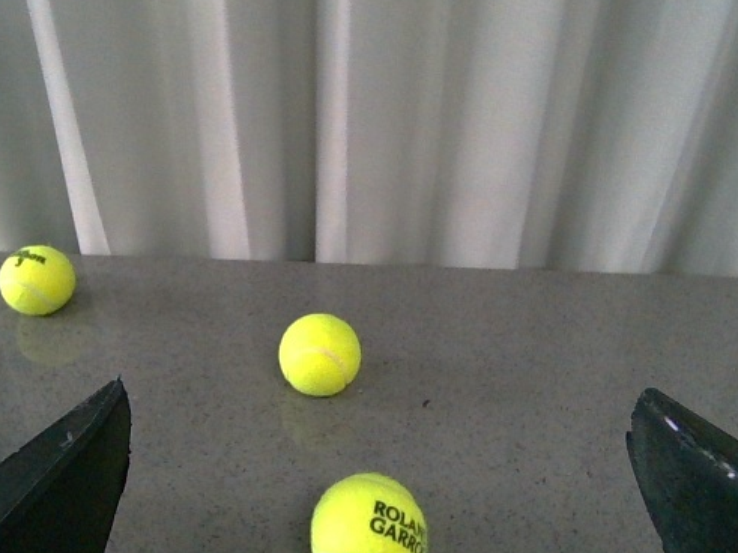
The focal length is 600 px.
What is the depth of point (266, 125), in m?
0.632
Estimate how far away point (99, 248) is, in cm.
72.7
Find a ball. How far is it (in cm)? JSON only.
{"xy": [369, 526], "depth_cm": 33.2}
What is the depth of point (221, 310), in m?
0.627
